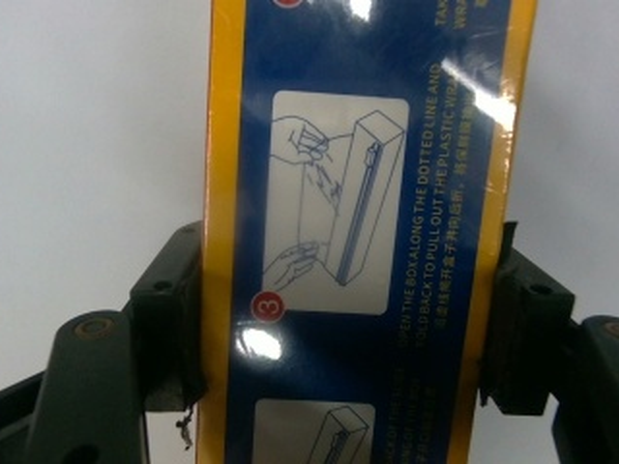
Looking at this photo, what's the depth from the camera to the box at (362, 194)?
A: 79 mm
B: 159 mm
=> A
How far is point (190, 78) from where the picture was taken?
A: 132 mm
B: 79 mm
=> A
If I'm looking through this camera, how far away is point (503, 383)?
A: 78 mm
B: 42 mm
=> A
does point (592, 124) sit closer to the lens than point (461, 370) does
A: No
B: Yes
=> A
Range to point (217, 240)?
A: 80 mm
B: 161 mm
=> A
